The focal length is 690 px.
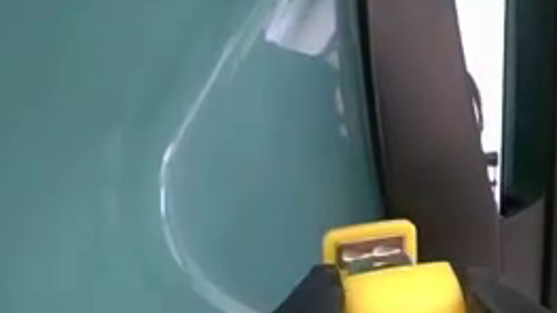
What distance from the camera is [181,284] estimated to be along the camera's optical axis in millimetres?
175

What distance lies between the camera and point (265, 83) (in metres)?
0.175

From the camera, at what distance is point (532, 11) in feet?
0.499

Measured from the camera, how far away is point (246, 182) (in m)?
0.178

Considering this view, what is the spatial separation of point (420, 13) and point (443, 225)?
0.047 meters

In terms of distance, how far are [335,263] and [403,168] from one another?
0.150 ft

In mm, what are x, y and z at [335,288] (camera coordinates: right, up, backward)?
(8, -19, -95)

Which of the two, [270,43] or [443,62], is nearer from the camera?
[443,62]

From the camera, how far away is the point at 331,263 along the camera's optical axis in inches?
4.44

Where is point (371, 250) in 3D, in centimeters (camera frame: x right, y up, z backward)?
(1.5, -1.5, -11.0)

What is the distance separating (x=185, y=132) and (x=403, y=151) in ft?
0.189

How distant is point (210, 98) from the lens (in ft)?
0.582

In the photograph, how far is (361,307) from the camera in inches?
3.69

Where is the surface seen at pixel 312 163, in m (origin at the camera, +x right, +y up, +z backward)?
(0.009, -0.002, -0.176)

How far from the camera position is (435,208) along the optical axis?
15.1cm

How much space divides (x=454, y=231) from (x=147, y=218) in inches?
2.90

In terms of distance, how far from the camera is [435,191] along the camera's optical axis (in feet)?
0.495

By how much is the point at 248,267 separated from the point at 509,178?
7.0 centimetres

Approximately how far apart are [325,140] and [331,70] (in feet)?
0.058
